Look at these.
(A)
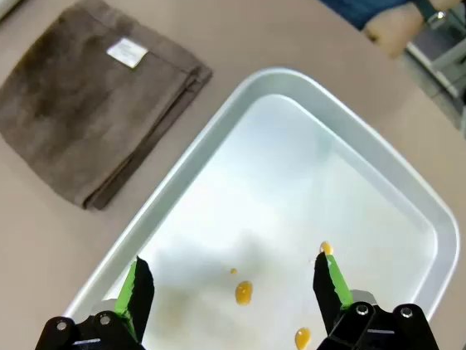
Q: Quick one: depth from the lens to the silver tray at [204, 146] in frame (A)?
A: 23.7 cm
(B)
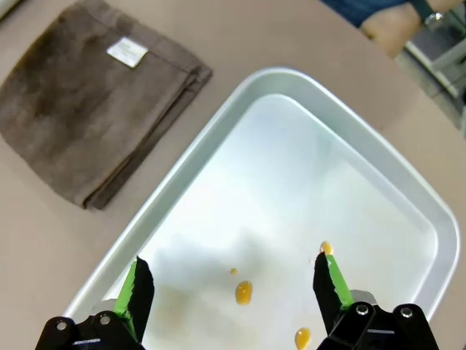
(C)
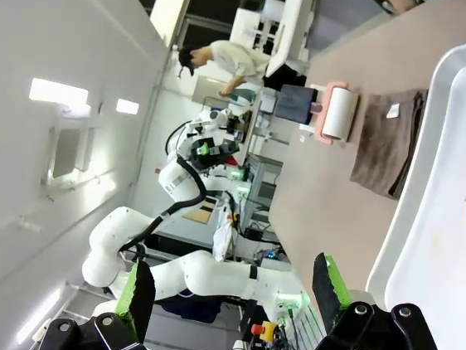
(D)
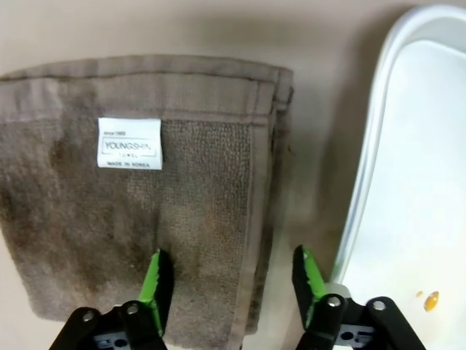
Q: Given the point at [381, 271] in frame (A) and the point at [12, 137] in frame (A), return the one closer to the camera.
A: the point at [12, 137] in frame (A)
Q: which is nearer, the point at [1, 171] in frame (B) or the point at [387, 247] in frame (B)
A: the point at [1, 171] in frame (B)
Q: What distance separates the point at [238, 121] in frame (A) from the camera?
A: 26.3 cm
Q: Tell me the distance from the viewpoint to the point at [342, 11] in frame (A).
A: 41.0 cm
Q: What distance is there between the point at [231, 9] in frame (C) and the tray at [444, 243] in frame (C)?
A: 661.2 cm
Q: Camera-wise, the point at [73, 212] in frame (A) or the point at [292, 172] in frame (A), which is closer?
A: the point at [73, 212] in frame (A)
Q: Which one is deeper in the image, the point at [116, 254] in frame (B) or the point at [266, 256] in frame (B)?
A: the point at [266, 256] in frame (B)
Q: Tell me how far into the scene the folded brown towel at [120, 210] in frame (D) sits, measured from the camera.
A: 14.3 cm
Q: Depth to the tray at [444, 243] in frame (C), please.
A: 27.6 cm
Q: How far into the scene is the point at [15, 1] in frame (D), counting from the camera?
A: 11.8 cm
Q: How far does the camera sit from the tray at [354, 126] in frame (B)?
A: 26.7 cm
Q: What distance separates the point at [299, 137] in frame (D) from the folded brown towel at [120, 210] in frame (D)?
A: 9.5 cm
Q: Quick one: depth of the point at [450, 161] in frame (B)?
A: 30.9 cm
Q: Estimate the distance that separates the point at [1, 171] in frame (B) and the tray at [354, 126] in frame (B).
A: 33.3 cm
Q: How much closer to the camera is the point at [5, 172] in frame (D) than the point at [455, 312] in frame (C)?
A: 9.2 cm
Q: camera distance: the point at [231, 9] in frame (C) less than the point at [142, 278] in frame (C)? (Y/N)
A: N
